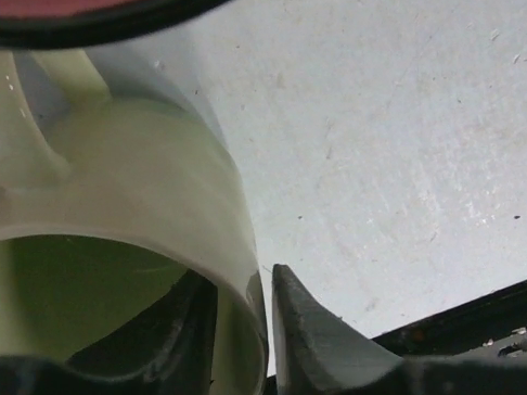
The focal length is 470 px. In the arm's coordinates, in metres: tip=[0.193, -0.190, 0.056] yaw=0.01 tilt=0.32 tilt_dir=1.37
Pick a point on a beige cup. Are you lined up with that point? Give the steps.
Beige cup: at (111, 207)
Going straight down, the gripper lands at: (241, 273)
Gap right in the image ≈ -0.029 m
Gap up in the image ≈ 0.045 m
Image right, in the arm's axes = (cos(yaw), sin(yaw)) = (cos(0.01), sin(0.01)) = (1.000, 0.010)
Image up, in the arm's axes = (-sin(yaw), cos(yaw)) = (-0.010, 1.000)
Move = gap right · image right + gap up · image up = -0.029 · (1.000, 0.010) + 0.045 · (-0.010, 1.000) = (-0.029, 0.045) m
New position = tip + move = (0.193, -0.190) + (-0.029, 0.045) = (0.164, -0.145) m
Length of the move = √((-0.029)² + 0.045²) = 0.054 m
Lined up (within 0.02 m)? 0.054 ≥ 0.02, so no
